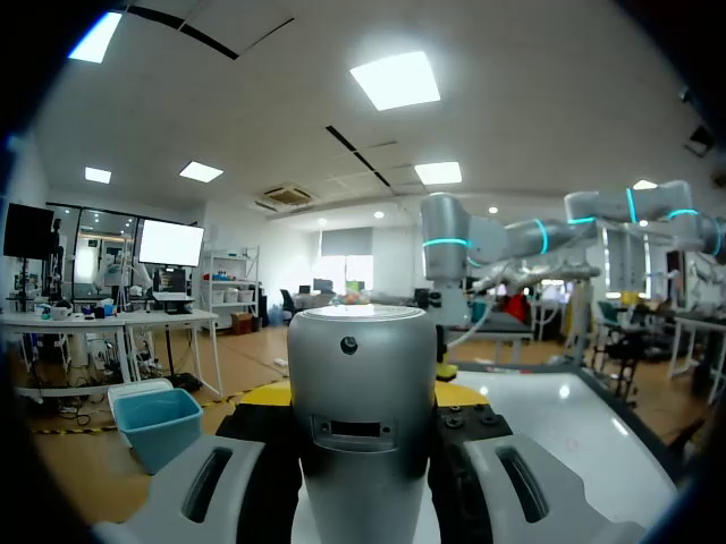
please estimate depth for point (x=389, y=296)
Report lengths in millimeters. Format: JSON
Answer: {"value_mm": 5000}
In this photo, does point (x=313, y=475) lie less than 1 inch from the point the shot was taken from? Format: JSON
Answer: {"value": false}
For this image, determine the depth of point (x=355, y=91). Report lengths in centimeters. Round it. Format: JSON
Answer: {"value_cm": 158}
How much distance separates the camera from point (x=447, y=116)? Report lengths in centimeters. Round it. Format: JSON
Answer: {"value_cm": 184}
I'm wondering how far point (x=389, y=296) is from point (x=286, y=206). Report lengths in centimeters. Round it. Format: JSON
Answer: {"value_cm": 288}
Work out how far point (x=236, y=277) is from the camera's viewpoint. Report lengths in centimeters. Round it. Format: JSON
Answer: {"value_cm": 438}
